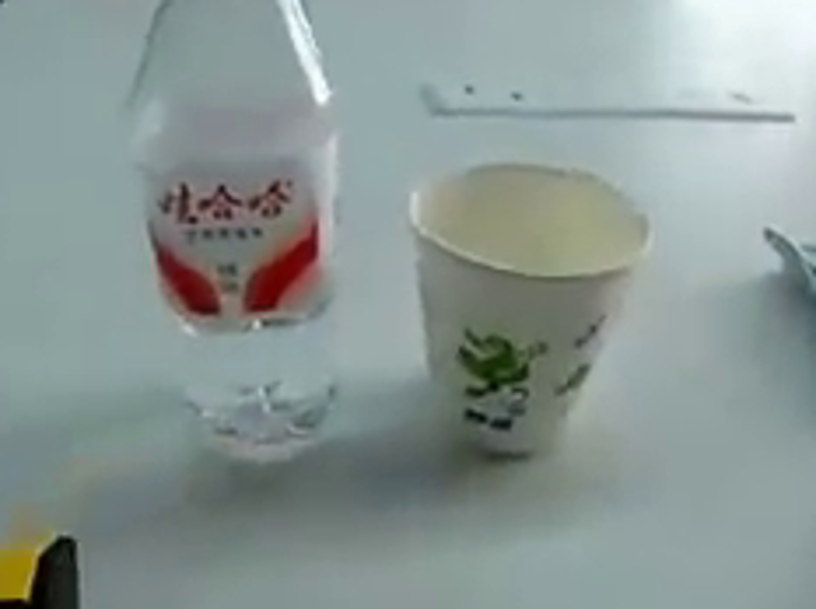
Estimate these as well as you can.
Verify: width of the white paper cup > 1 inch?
yes
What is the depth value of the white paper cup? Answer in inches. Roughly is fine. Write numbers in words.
nine inches
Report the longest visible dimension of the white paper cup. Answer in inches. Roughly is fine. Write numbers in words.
four inches
